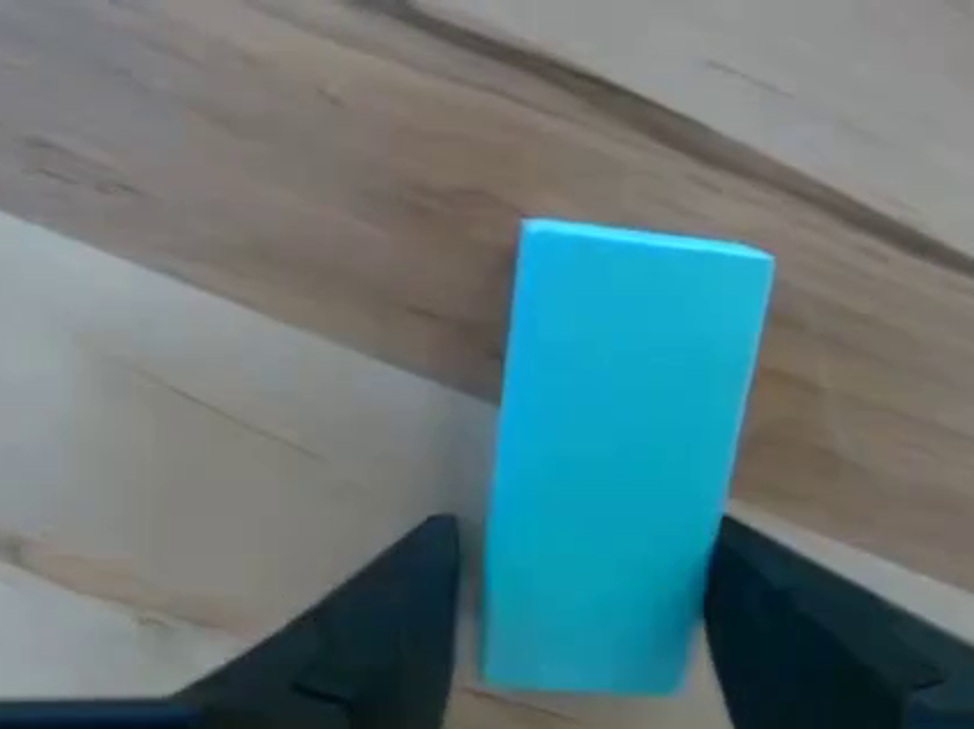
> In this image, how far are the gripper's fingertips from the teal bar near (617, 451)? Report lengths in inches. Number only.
0.9
